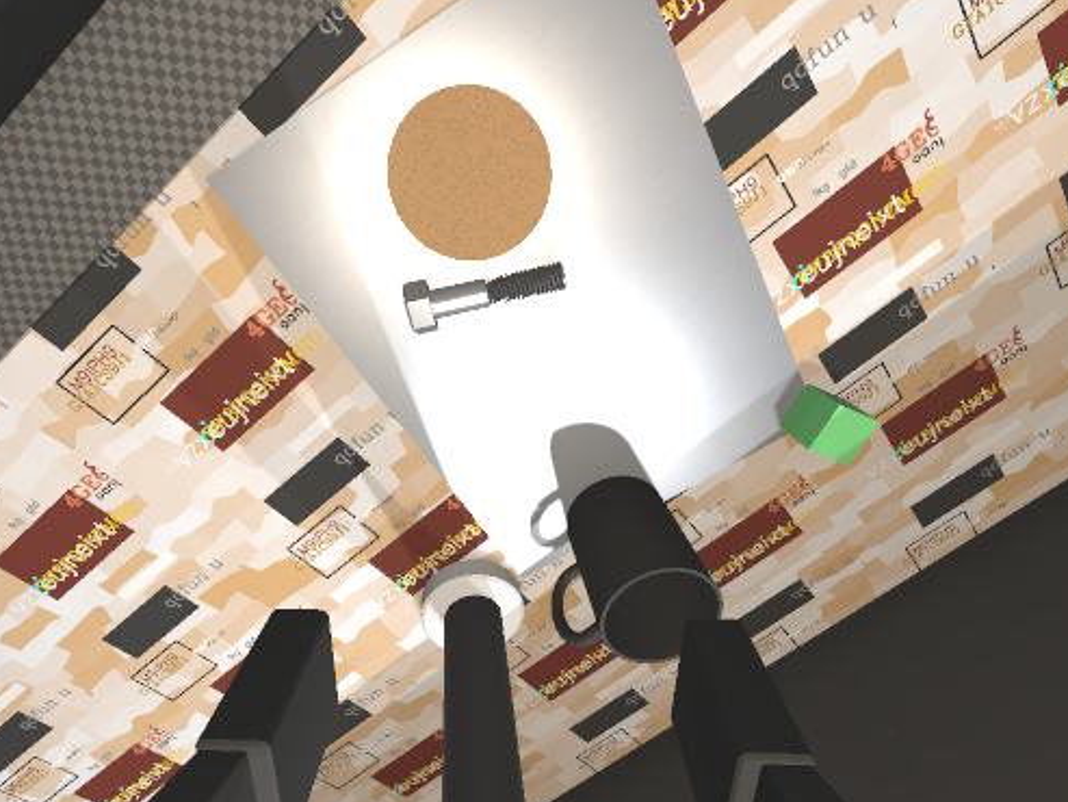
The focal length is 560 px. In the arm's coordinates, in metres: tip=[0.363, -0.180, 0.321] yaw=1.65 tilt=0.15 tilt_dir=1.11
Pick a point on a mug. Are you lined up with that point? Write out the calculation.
Mug: pixel (624, 551)
Where the gripper would land: (455, 278)
Offset right in the picture ~ 0.112 m
Offset up in the picture ~ -0.171 m
Picture right, in the arm's axes = (cos(yaw), sin(yaw)) = (cos(1.65), sin(1.65)) = (-0.079, 0.997)
Picture up, in the arm's axes = (-sin(yaw), cos(yaw)) = (-0.997, -0.079)
Move = offset right * picture right + offset up * picture up = 0.112 * (-0.079, 0.997) + (-0.171) * (-0.997, -0.079) = (0.162, 0.125) m
Target = tip + move = (0.363, -0.180) + (0.162, 0.125) = (0.525, -0.055) m
Distance to move = sqrt(0.162**2 + 0.125**2) = 0.205 m
Lined up (within 0.02 m)? 0.205 >= 0.02, so no
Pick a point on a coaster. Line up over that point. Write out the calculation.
Coaster: pixel (469, 172)
Where the gripper would land: (455, 278)
Offset right in the picture ~ 0.009 m
Offset up in the picture ~ 0.067 m
Picture right, in the arm's axes = (cos(yaw), sin(yaw)) = (cos(1.65), sin(1.65)) = (-0.079, 0.997)
Picture up, in the arm's axes = (-sin(yaw), cos(yaw)) = (-0.997, -0.079)
Move = offset right * picture right + offset up * picture up = 0.009 * (-0.079, 0.997) + 0.067 * (-0.997, -0.079) = (-0.068, 0.004) m
Target = tip + move = (0.363, -0.180) + (-0.068, 0.004) = (0.295, -0.176) m
Distance to move = sqrt((-0.068)**2 + 0.004**2) = 0.068 m
Lined up already (within 0.02 m)? 0.068 >= 0.02, so no
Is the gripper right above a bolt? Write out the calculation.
Bolt: pixel (475, 293)
Where the gripper would land: (455, 278)
Offset right in the picture ~ 0.013 m
Offset up in the picture ~ -0.005 m
Picture right, in the arm's axes = (cos(yaw), sin(yaw)) = (cos(1.65), sin(1.65)) = (-0.079, 0.997)
Picture up, in the arm's axes = (-sin(yaw), cos(yaw)) = (-0.997, -0.079)
Move = offset right * picture right + offset up * picture up = 0.013 * (-0.079, 0.997) + (-0.005) * (-0.997, -0.079) = (0.004, 0.013) m
Target = tip + move = (0.363, -0.180) + (0.004, 0.013) = (0.367, -0.167) m
Distance to move = sqrt(0.004**2 + 0.013**2) = 0.014 m
Lined up (within 0.02 m)? 0.014 < 0.02, so yes
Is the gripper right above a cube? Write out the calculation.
Cube: pixel (828, 423)
Where the gripper would land: (455, 278)
Offset right in the picture ~ 0.275 m
Offset up in the picture ~ -0.101 m
Picture right, in the arm's axes = (cos(yaw), sin(yaw)) = (cos(1.65), sin(1.65)) = (-0.079, 0.997)
Picture up, in the arm's axes = (-sin(yaw), cos(yaw)) = (-0.997, -0.079)
Move = offset right * picture right + offset up * picture up = 0.275 * (-0.079, 0.997) + (-0.101) * (-0.997, -0.079) = (0.079, 0.282) m
Target = tip + move = (0.363, -0.180) + (0.079, 0.282) = (0.442, 0.102) m
Distance to move = sqrt(0.079**2 + 0.282**2) = 0.293 m
Lined up (within 0.02 m)? 0.293 >= 0.02, so no
